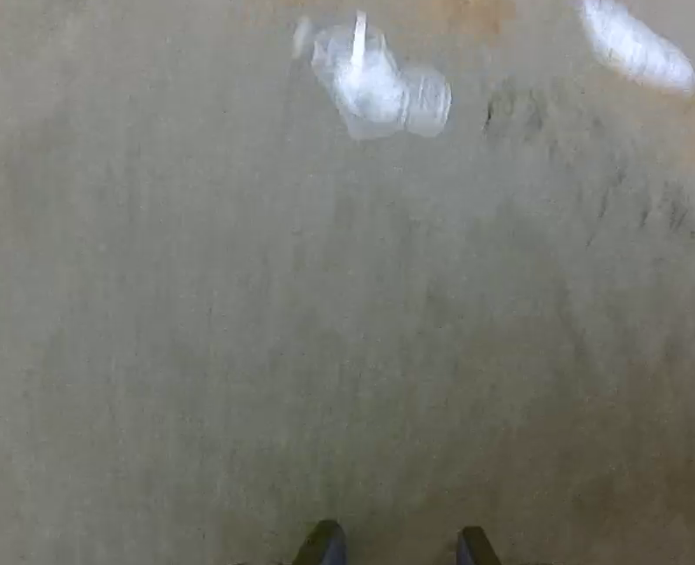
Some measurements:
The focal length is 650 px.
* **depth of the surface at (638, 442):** 19 cm
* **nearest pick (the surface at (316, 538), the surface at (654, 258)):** the surface at (316, 538)
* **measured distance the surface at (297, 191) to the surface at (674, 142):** 17 cm
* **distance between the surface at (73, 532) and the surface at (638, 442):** 17 cm
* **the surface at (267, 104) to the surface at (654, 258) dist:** 15 cm
